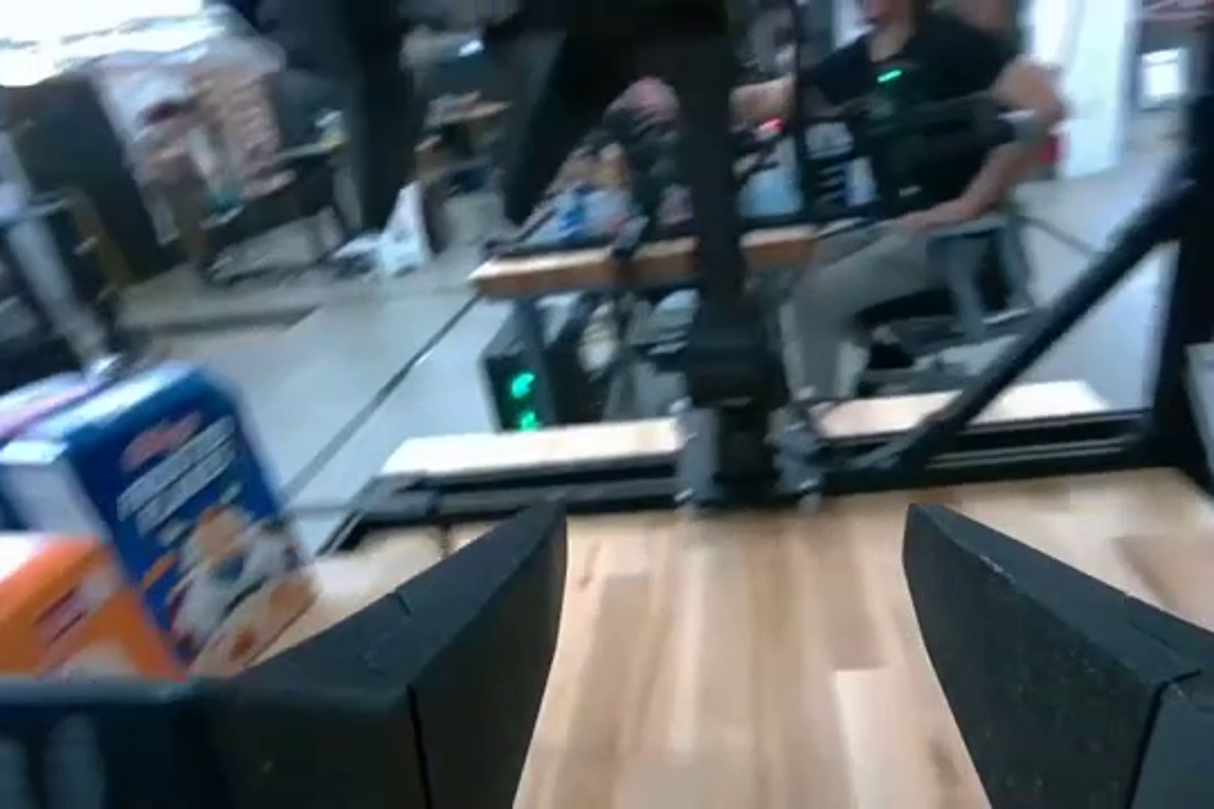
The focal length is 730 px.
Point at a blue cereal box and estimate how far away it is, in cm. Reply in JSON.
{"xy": [138, 473], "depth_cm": 27.7}
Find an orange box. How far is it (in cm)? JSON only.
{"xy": [52, 619], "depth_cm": 17.8}
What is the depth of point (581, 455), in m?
0.77
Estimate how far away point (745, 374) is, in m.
0.59
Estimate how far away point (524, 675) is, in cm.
8.6
